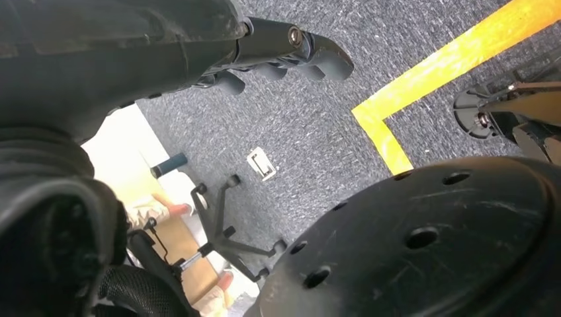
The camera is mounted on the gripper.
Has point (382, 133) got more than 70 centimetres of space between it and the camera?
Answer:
no
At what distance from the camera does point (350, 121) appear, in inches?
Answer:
approx. 17.4 inches
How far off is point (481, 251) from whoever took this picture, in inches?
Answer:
approx. 2.6 inches
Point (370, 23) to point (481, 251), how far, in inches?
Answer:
approx. 15.7 inches
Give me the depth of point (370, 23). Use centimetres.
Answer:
approx. 39.6 centimetres
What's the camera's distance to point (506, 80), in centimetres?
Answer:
approx. 35.2 centimetres
